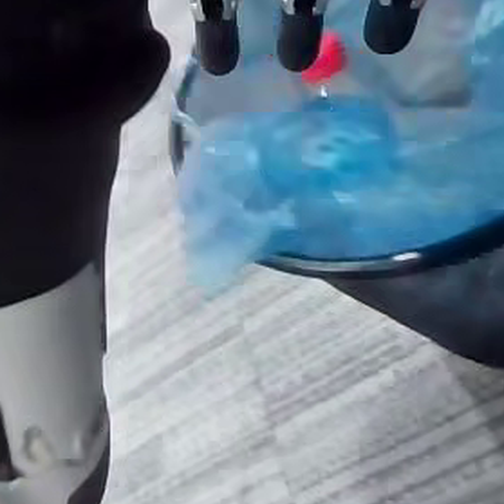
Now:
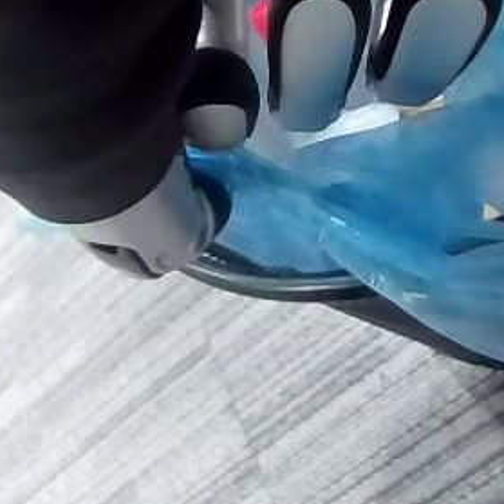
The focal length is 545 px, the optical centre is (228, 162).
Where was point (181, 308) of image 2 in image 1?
[218, 290]
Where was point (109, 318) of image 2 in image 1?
[151, 291]
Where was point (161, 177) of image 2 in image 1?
moved
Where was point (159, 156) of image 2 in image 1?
moved
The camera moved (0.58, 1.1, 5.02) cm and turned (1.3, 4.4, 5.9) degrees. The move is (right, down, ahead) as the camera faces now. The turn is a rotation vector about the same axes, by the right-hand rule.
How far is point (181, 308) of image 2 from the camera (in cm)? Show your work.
In image 1: (218, 290)
Lens distortion: small
Corrected for the turn = (218, 290) rotated by (-1.3, -4.4, -5.9) degrees = (190, 306)
Parallax in x = 190 - 181 = 9 px, too small to triangulate
Depth ~ 56.1 cm
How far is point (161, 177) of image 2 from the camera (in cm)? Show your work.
In image 1: it moved, so can't triangulate
Depth ~ 10.6 cm
